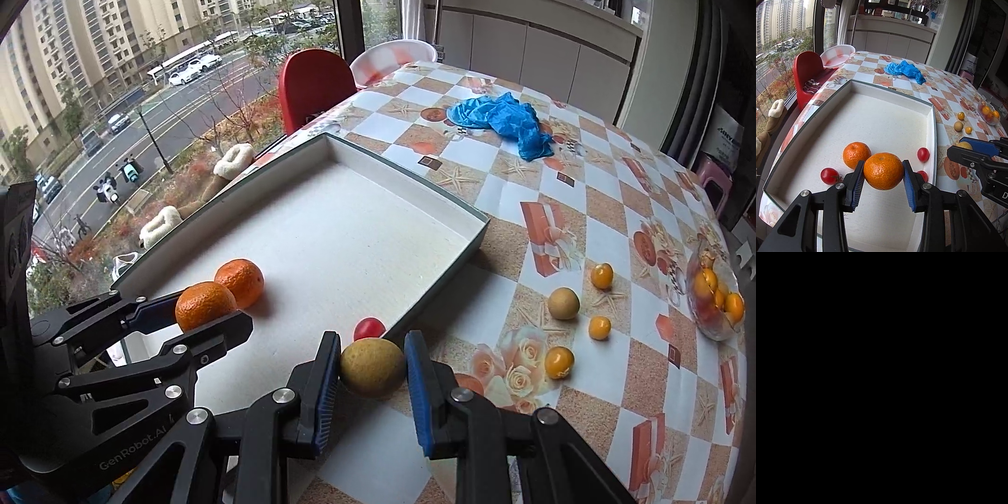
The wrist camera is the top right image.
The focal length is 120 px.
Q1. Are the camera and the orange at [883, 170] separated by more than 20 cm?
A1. no

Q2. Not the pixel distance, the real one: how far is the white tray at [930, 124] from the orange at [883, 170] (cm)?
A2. 17.5 cm

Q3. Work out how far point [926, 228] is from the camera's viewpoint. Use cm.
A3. 3.9 cm

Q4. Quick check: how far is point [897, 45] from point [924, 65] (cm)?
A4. 105.8 cm

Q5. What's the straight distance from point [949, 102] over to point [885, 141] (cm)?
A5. 29.0 cm

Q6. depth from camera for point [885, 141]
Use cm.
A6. 20.6 cm

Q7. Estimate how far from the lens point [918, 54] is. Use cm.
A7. 140.7 cm

